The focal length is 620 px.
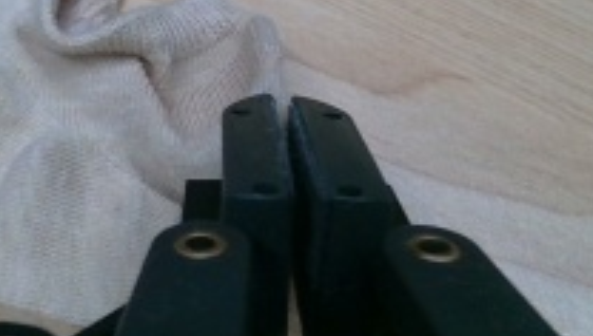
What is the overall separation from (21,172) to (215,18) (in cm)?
4.7

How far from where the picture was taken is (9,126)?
9.9 cm

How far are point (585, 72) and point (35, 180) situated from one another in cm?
11.2

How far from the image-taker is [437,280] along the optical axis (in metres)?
0.068

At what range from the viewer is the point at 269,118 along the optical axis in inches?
3.78

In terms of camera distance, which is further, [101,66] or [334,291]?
[101,66]

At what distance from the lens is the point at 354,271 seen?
7.9 cm

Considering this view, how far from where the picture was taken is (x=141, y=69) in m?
0.110

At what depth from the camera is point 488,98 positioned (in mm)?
131

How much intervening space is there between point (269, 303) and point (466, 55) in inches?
3.17

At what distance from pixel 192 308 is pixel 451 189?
72mm

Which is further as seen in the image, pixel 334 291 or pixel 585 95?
pixel 585 95

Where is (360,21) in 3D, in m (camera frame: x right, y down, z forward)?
(0.014, -0.033, 0.138)

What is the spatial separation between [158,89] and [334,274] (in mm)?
52

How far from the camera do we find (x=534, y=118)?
0.130 meters

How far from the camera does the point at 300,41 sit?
0.443ft

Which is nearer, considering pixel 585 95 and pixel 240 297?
pixel 240 297

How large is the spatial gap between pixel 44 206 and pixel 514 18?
0.107m

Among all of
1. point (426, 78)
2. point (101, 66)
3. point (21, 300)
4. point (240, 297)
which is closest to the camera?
point (240, 297)

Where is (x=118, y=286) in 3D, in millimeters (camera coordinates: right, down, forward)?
(-26, 17, 89)

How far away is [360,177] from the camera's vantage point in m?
0.082

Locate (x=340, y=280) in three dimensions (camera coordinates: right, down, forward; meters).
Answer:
(0.005, 0.014, 0.079)

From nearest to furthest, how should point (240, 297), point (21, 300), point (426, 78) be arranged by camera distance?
point (240, 297)
point (21, 300)
point (426, 78)
